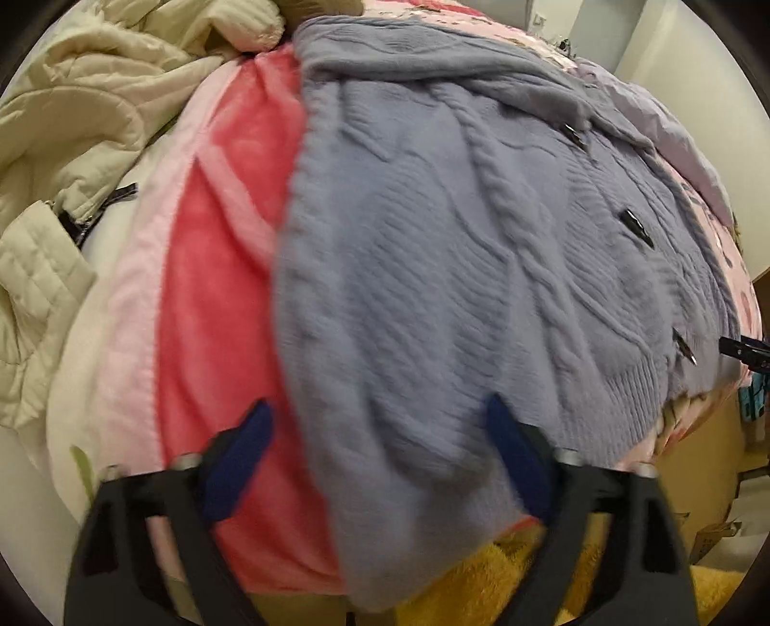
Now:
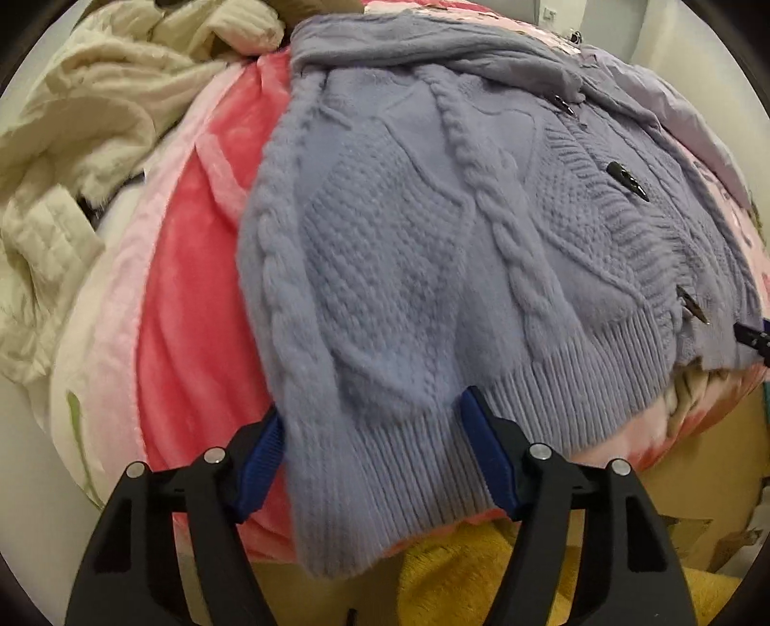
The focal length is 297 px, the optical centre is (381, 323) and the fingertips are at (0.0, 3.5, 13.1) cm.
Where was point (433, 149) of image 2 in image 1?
[467, 190]
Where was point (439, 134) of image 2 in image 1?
[470, 171]
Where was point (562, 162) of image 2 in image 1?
[582, 208]
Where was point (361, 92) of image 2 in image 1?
[383, 112]
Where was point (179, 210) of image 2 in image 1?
[187, 238]
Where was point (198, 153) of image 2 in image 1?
[201, 168]
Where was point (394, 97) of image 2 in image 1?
[418, 121]
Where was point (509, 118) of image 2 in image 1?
[534, 157]
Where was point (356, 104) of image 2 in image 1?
[382, 128]
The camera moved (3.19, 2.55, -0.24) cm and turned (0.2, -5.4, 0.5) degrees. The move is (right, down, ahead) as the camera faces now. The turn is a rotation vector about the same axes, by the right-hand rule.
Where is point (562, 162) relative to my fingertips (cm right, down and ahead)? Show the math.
In image 1: (582, 208)
Lens distortion: too large to triangulate
Estimated depth ≈ 13.9 cm
Right of the camera ≈ 11.4 cm
Down from the camera ≈ -10.0 cm
From the fingertips = (right, down, depth) - fingertips = (11.4, -10.0, 13.9) - (0.0, 3.5, 13.1) = (11.4, -13.5, 0.8) cm
Would closing now pinch that exact spot? no
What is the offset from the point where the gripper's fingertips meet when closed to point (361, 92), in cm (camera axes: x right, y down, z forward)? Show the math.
In image 1: (383, 112)
Lens distortion: too large to triangulate
Estimated depth ≈ 17.2 cm
Right of the camera ≈ -1.5 cm
Down from the camera ≈ -17.3 cm
From the fingertips = (right, down, depth) - fingertips = (-1.5, -17.3, 17.2) - (0.0, 3.5, 13.1) = (-1.5, -20.8, 4.1) cm
Would closing now pinch that exact spot? no
